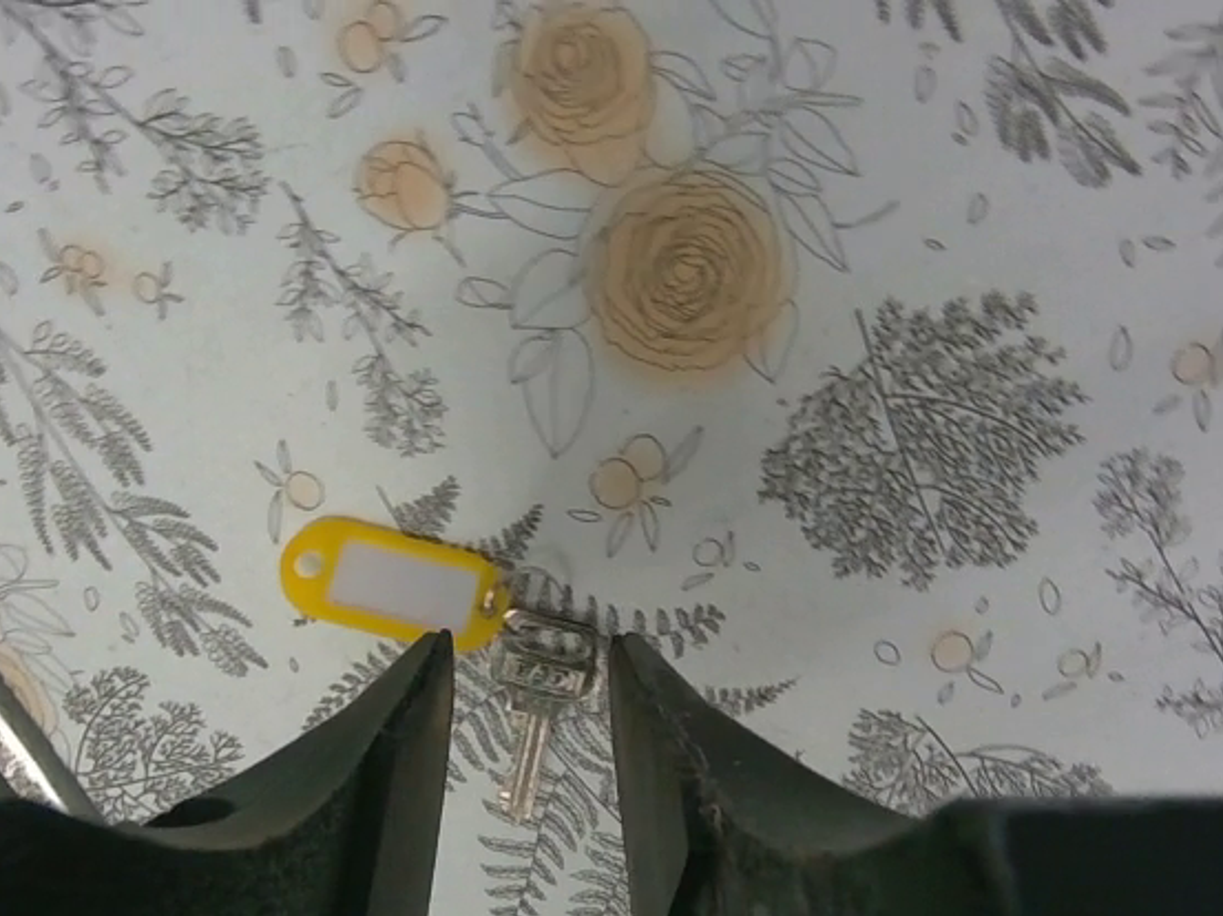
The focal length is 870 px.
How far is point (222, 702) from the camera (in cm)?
20.1
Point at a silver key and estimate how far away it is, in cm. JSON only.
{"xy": [545, 658], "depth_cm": 19.2}
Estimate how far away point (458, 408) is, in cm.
17.9
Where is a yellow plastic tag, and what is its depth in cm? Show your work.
Location: (379, 580)
Endpoints: (284, 555), (503, 613)
Size in the image = sqrt((503 - 284)**2 + (613 - 555)**2) = 227 px
True size ~ 4.9 cm
Depth = focal length * true size / size in the image = 870 * 4.9 / 227 = 18.8 cm
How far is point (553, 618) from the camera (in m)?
0.189
